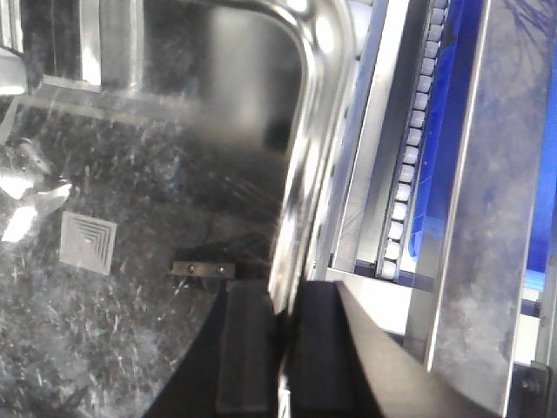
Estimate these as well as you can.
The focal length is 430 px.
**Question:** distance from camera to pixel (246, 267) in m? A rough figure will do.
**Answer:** ~0.18 metres

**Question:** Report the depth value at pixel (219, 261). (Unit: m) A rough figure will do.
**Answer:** ~0.18 metres

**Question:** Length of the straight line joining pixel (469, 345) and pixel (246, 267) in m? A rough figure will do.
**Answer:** ~0.10 metres

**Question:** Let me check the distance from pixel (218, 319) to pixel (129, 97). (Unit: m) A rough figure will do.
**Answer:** ~0.12 metres

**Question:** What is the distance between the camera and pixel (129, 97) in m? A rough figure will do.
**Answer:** ~0.18 metres

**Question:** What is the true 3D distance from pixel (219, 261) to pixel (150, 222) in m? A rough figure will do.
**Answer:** ~0.03 metres

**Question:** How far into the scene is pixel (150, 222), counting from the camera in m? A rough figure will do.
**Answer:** ~0.18 metres

